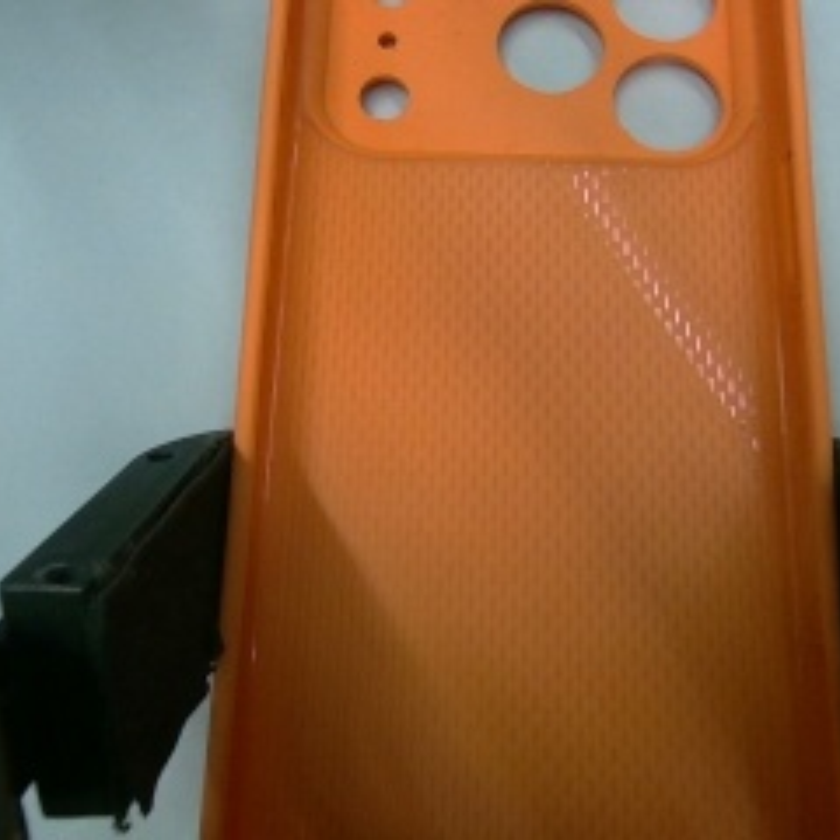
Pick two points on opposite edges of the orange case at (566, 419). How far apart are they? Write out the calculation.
Real size ≈ 6.7 cm
Edges: (239, 419), (824, 419)
Apparent size = 824 - 239 = 585 px
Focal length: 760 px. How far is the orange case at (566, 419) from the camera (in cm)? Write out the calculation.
Depth = focal length · real size / apparent size = 760 · 6.7 / 585 = 8.7 cm
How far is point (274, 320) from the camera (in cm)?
9.4
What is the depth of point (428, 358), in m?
0.094
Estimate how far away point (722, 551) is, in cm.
8.8
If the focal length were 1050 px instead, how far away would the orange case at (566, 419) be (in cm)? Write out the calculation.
Depth = focal length · real size / apparent size = 1050 · 6.7 / 585 = 12.0 cm
